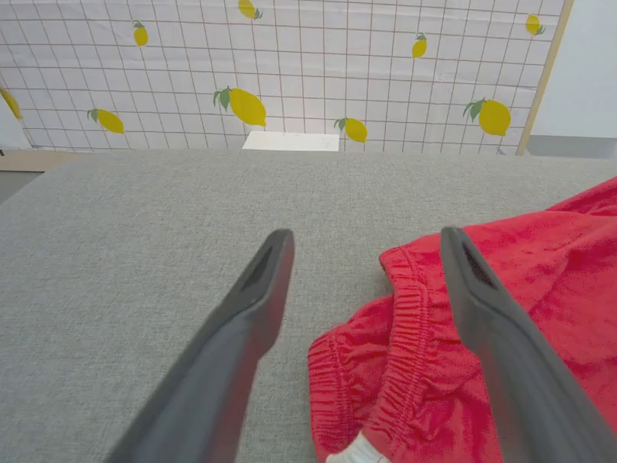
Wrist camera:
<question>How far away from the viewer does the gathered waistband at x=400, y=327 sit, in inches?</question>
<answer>6.4in</answer>
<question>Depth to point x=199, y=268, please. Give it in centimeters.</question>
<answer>26.7cm</answer>
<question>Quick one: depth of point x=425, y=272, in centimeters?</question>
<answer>19.4cm</answer>
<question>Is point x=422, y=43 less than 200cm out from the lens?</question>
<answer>yes</answer>
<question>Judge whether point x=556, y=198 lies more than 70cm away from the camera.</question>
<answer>no</answer>
